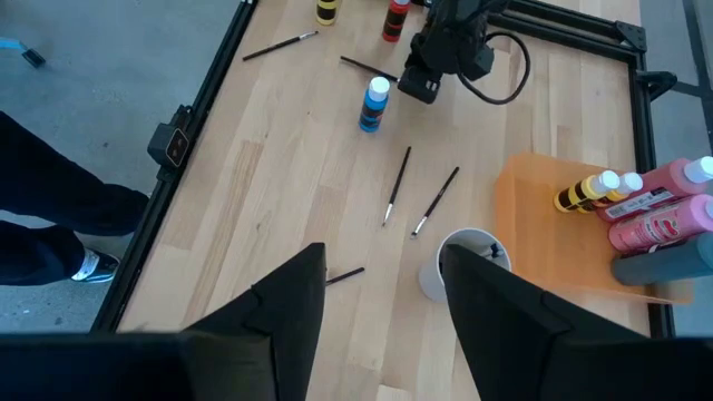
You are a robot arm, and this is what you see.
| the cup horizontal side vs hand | Right |
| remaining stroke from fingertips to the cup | 0.281 m |
